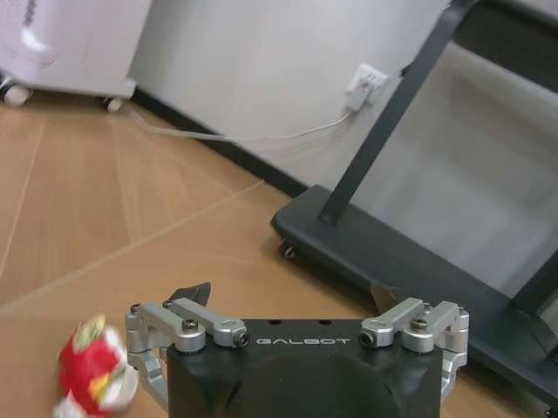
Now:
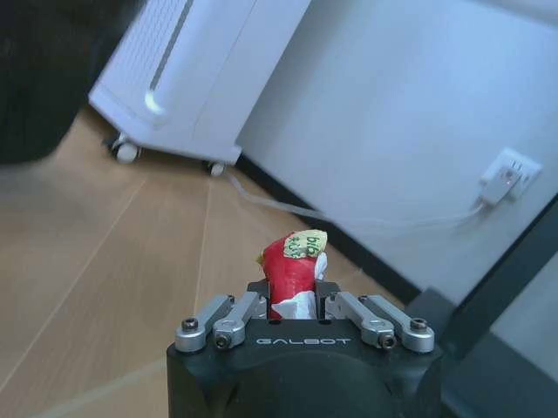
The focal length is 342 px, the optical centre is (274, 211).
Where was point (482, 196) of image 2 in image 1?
[347, 105]
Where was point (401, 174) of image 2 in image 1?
[285, 93]
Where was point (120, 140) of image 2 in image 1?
[5, 83]
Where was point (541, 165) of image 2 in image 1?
[388, 74]
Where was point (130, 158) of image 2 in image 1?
[20, 101]
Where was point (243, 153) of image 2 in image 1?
[138, 87]
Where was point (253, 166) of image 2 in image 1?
[150, 99]
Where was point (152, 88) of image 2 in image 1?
[27, 24]
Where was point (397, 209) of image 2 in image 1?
[285, 124]
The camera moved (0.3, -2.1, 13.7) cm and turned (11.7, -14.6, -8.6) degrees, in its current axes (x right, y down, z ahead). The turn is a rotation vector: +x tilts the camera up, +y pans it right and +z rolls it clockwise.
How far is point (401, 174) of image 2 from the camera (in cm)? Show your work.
Same point in image 1: (285, 93)
Lens distortion: small
Without the rotation = (285, 93) rotated by (-11.7, 14.6, 8.6) degrees = (385, 173)
Parallax in x = 385 − 401 = -16 px
Pixels from centre = 385 − 274 = 111 px
Depth = (focal length × move right − pixels from centre × move ahead) ÷ parallax = (342 × 0.3 − 111 × 13.7) ÷ (-16) = (102.6 − 1520.7) ÷ (-16) = -1418.1 ÷ (-16) = 88.6 cm
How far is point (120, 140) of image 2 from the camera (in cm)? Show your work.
Same point in image 1: (5, 83)
Lens distortion: small
Without the rotation = (5, 83) rotated by (-11.7, 14.6, 8.6) degrees = (147, 144)
Parallax in x = 147 − 120 = 27 px
Pixels from centre = 147 − 274 = -127 px
Depth = (focal length × move right − pixels from centre × move ahead) ÷ parallax = (342 × 0.3 − (-127) × 13.7) ÷ 27 = (102.6 − (-1739.9)) ÷ 27 = 1842.5 ÷ 27 = 68.2 cm
